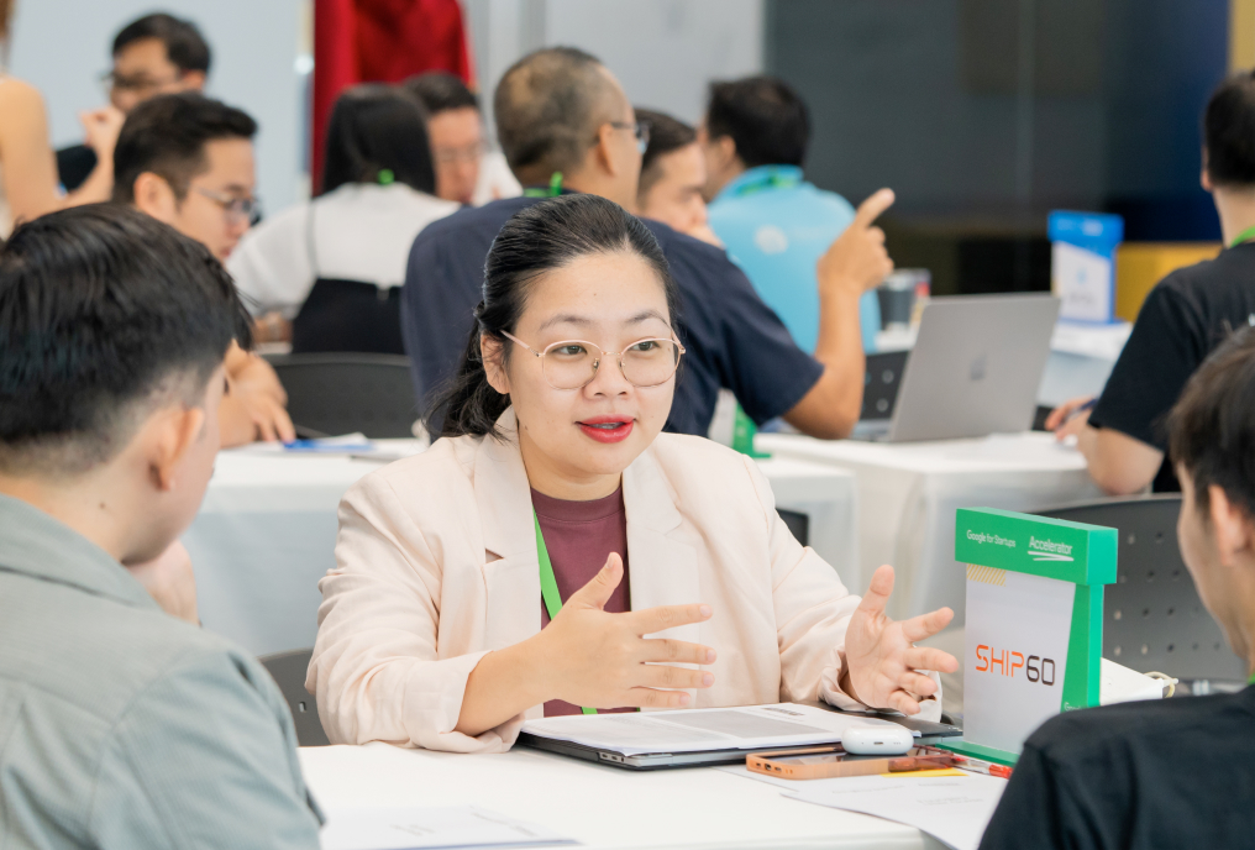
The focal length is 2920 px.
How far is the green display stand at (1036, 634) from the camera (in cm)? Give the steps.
Edges: (1012, 511), (1012, 762)
Physical span ≈ 25.6 cm
Apparent span = 762 - 511 = 251 px
Depth = focal length * physical span / apparent span = 2920 * 25.6 / 251 = 297.8 cm
